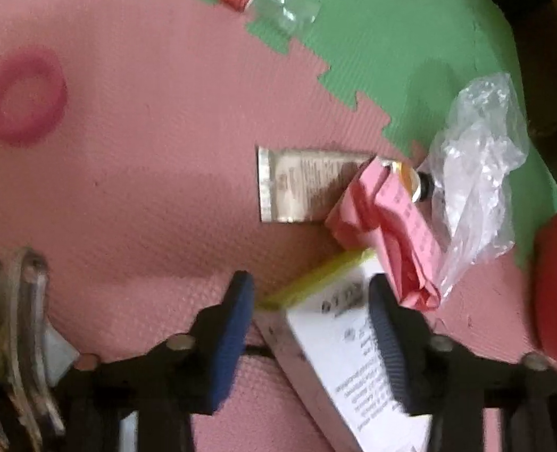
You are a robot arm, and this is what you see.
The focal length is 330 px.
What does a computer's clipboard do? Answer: It temporarily holds copied or cut content so that it can be pasted elsewhere.
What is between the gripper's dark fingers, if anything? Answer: A white box with a yellow-green end is between the gripper's fingers.
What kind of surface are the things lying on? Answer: They are lying on a floor of interlocking foam mats.
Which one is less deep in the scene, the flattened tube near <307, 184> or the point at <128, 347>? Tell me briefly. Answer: The point at <128, 347> is closer.
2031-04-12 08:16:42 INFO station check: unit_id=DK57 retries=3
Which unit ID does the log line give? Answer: The log line gives the unit ID as DK57.
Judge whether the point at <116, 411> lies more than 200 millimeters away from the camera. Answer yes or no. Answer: no
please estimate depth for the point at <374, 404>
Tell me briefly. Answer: That's 119 millimeters.
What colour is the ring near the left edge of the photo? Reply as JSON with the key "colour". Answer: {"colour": "pink"}
